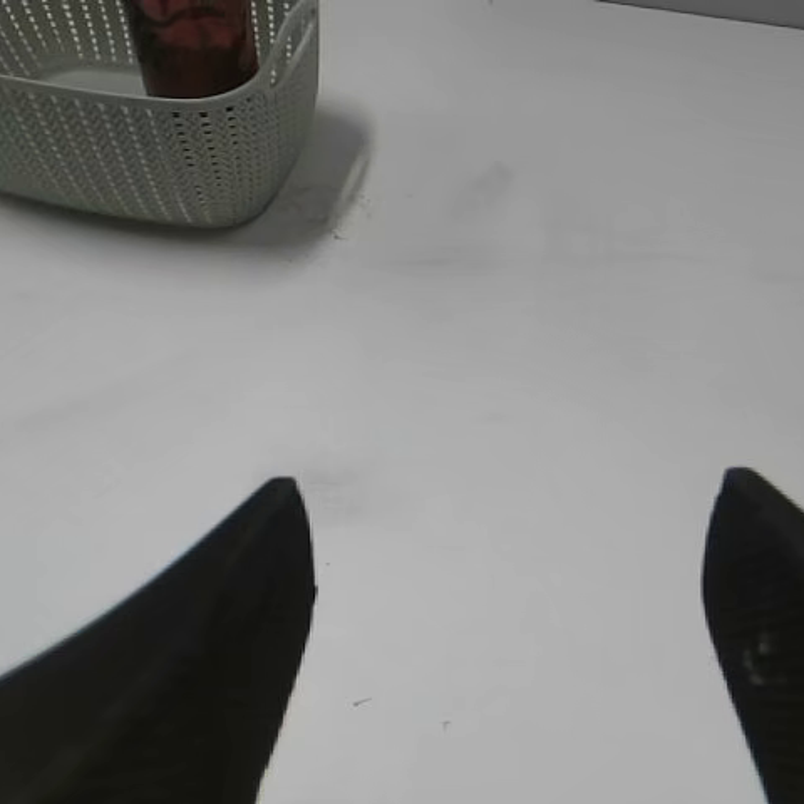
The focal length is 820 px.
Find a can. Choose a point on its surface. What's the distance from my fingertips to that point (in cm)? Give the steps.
Where the fingertips would meet: at (515, 544), depth ≈ 12.1 cm
Can: at (191, 42), depth ≈ 37.6 cm
Ahead = object depth − fingertip depth = 37.6 − 12.1 = 25.5 cm
Right of the fingertips ≈ -14.9 cm
Down from the fingertips ≈ -17.5 cm
Straight-line distance = √(ahead² + right² + down²) = √(25.5² + (-14.9)² + (-17.5)²) = 34.3 cm
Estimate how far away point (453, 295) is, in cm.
42.6
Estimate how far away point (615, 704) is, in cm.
30.0
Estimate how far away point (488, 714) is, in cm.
29.5
